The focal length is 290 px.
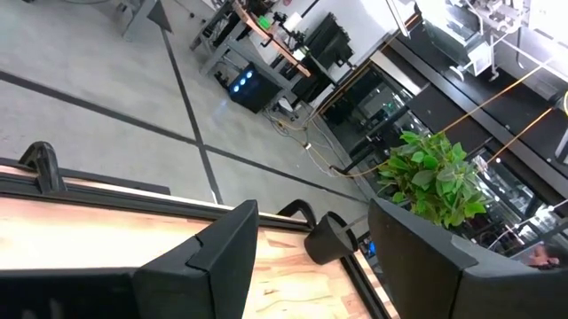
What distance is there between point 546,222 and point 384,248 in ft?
16.516

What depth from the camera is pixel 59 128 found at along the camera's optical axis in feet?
4.770

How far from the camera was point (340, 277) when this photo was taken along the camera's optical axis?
75.8cm

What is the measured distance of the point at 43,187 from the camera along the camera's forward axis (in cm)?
33.3

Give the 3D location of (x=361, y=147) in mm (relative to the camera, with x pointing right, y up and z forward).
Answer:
(1263, 251, 4860)

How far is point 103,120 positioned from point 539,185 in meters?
4.997

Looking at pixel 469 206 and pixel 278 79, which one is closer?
pixel 469 206

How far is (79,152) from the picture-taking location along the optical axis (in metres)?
1.445

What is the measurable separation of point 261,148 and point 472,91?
132.85 inches

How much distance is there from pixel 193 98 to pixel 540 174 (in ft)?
14.761

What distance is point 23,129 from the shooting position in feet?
4.295

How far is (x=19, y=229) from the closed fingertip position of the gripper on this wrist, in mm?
361

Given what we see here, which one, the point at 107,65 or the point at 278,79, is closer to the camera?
the point at 107,65

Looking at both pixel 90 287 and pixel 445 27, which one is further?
pixel 445 27

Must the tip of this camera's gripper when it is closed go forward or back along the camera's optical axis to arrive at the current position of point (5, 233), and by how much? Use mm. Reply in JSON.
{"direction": "forward", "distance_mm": 186}

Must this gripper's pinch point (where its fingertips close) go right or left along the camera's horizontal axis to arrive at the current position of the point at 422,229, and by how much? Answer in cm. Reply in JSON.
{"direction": "right", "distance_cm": 2.7}

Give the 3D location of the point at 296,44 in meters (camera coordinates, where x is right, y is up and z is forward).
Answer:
(0.121, 1.435, 3.492)

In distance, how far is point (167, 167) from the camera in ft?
6.089

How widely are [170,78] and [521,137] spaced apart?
180.13 inches

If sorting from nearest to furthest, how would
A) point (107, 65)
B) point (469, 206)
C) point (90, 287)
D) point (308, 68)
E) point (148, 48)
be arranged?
point (90, 287), point (469, 206), point (107, 65), point (148, 48), point (308, 68)

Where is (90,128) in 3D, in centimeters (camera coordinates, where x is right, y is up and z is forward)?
(-110.5, 18.8, 159.8)

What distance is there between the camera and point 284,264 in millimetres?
616

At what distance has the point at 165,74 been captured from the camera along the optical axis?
2686 mm

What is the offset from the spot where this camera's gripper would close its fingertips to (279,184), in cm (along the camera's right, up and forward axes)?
(-8.8, -20.6, 278.8)

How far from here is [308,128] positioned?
5.151m

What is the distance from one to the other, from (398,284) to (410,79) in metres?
5.164

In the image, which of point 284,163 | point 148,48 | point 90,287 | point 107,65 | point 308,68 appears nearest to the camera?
point 90,287
